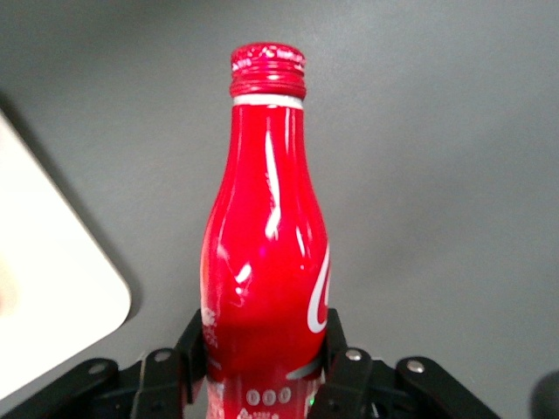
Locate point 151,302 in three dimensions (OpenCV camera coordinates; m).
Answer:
(-0.139, 0.098, 0.353)

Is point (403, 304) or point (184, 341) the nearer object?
point (184, 341)

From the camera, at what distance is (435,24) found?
0.34 metres

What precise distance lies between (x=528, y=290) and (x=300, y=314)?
395mm

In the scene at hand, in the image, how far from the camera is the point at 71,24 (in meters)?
0.31

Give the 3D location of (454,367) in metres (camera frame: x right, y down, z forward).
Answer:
(0.202, 0.186, 0.395)

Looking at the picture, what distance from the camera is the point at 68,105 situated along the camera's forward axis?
1.047 ft

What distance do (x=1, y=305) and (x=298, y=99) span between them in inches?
15.37

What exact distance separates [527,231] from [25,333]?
1.821 feet

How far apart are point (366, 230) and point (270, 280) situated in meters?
0.27

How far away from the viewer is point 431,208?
0.36 metres

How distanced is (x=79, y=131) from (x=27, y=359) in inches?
9.61

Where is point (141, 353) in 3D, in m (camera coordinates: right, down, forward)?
(-0.153, 0.155, 0.360)

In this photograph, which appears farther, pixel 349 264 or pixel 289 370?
pixel 349 264

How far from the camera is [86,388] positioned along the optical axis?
9.2 centimetres

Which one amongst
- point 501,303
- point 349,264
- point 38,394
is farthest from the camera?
point 501,303

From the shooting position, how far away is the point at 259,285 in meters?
0.11

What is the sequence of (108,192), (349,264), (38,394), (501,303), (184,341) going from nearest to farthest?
(38,394)
(184,341)
(108,192)
(349,264)
(501,303)

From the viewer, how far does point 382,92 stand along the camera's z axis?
343 millimetres

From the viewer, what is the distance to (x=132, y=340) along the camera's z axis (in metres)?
0.36

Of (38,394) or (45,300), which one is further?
(45,300)

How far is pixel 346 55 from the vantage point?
1.098 ft

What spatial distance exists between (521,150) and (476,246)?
116 mm
